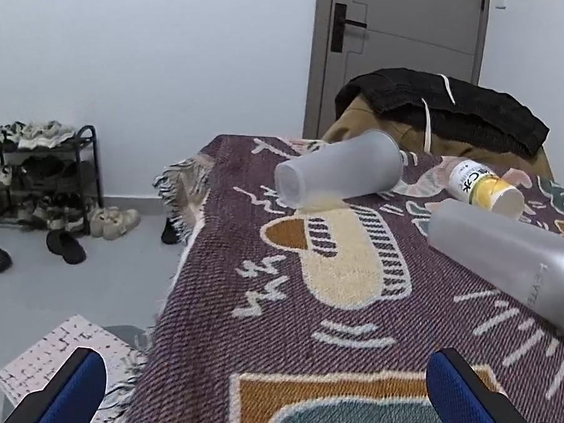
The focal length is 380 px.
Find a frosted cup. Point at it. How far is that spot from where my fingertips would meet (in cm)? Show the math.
Where the fingertips would meet: at (262, 337), depth ≈ 13.1 cm
Frosted cup: at (358, 166), depth ≈ 44.6 cm
Ahead = object depth − fingertip depth = 44.6 − 13.1 = 31.5 cm
Right of the fingertips ≈ 11.4 cm
Down from the fingertips ≈ -12.0 cm
Distance = √(ahead² + right² + down²) = √(31.5² + 11.4² + (-12.0)²) = 35.6 cm
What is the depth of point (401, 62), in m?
1.616
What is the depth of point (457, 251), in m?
0.345
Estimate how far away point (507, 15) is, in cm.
130.1
